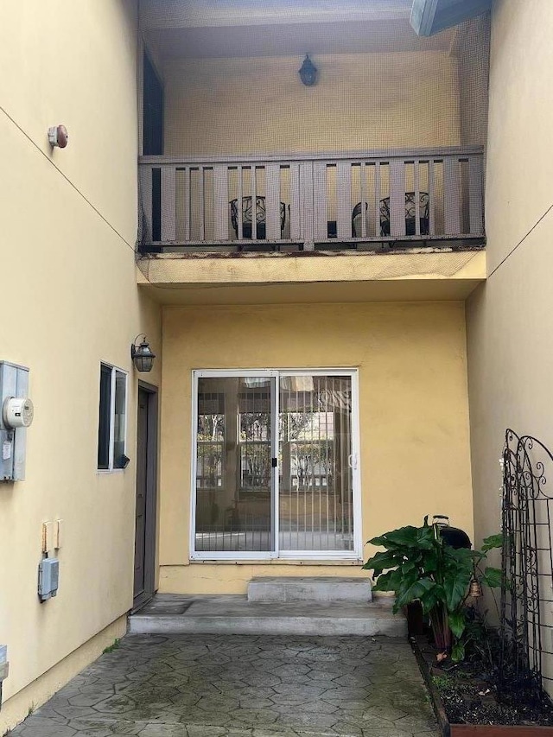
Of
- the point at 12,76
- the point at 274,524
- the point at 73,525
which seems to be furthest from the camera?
the point at 274,524

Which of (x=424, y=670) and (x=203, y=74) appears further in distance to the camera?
(x=203, y=74)

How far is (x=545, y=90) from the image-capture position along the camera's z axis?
4000 millimetres

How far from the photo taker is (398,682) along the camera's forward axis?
439cm

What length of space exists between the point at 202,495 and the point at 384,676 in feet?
8.74

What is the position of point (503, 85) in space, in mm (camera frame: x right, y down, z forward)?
(1674, -2085, 4922)

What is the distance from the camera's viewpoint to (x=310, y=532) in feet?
21.1

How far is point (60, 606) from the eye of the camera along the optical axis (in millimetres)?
4027

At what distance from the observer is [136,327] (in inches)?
227

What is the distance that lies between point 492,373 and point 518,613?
184cm

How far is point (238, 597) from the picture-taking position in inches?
243

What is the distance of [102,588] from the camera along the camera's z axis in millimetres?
4805

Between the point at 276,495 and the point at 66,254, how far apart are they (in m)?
3.28

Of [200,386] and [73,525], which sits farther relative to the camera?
[200,386]

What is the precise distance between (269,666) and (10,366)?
2781 millimetres

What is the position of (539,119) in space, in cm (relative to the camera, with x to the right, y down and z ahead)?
(162, -153, 411)

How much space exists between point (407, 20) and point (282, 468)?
14.6ft

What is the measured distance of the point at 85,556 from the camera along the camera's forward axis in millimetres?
4473

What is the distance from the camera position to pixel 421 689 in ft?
13.9

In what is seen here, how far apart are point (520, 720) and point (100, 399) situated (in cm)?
337

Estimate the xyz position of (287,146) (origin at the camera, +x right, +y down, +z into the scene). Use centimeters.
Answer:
(11, -231, 693)

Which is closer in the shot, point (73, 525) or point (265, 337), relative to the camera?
point (73, 525)

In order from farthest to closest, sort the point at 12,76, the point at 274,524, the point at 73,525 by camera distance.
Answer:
the point at 274,524 > the point at 73,525 > the point at 12,76
